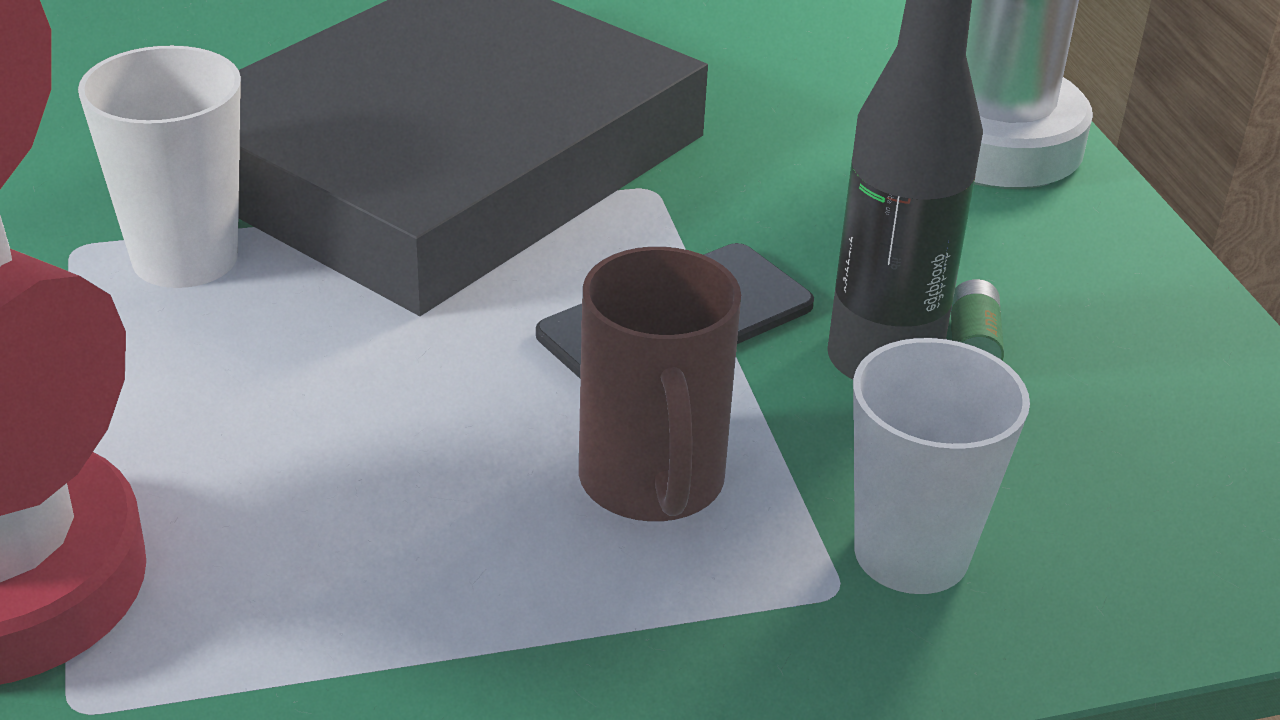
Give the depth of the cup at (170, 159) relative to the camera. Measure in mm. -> 897
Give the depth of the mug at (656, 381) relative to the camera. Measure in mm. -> 774
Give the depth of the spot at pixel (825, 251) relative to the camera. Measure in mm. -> 1008
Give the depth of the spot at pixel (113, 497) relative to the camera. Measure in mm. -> 773
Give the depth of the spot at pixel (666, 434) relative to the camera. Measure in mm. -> 793
